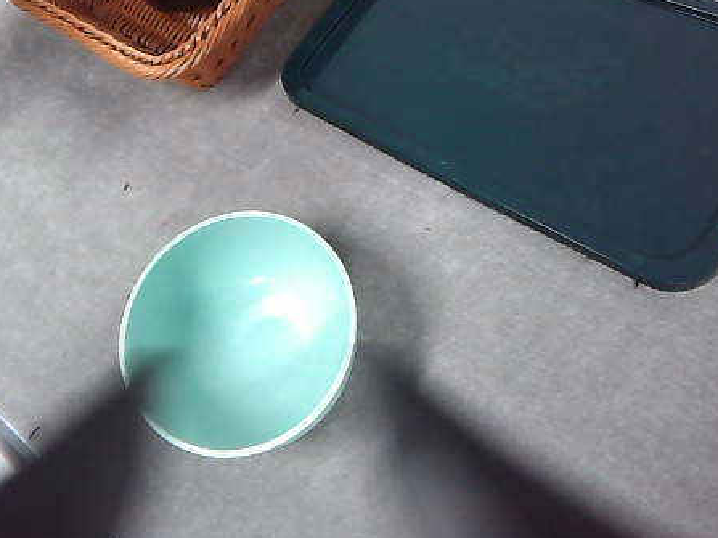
Prompt: how far ahead along the gripper direction is the dark tray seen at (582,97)
Use cm.
Response: 28.6 centimetres

Prompt: How far away from the viewer does the teal bowl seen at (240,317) sit? Use cm.
Response: 40.3 centimetres

Prompt: Where's the dark tray relative to the claw, left or right?
Response: right

